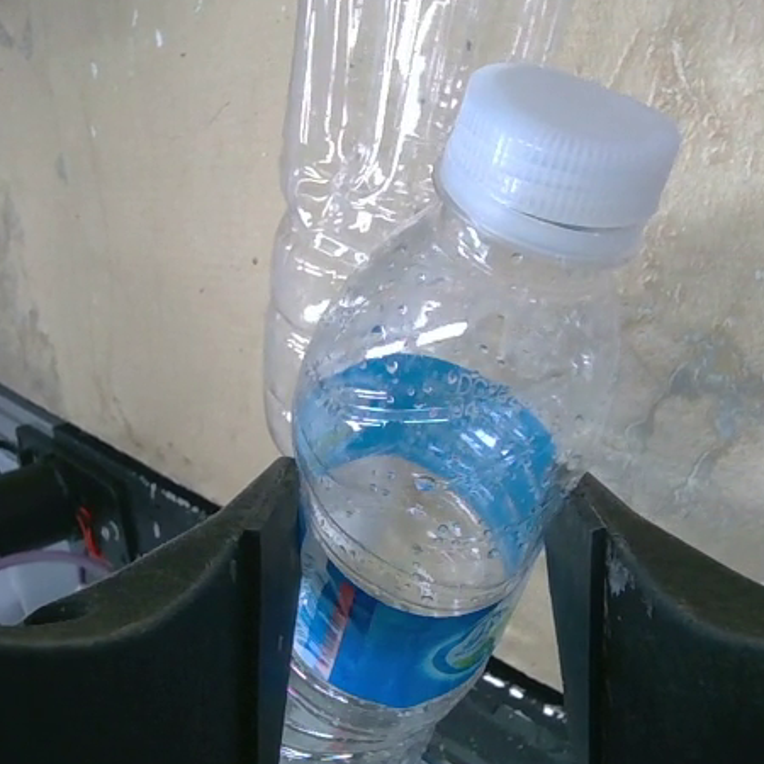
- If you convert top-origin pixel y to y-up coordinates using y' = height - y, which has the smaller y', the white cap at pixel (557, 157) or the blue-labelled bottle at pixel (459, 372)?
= the blue-labelled bottle
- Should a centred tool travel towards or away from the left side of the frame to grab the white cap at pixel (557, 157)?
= away from
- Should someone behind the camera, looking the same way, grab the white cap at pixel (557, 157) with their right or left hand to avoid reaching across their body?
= right
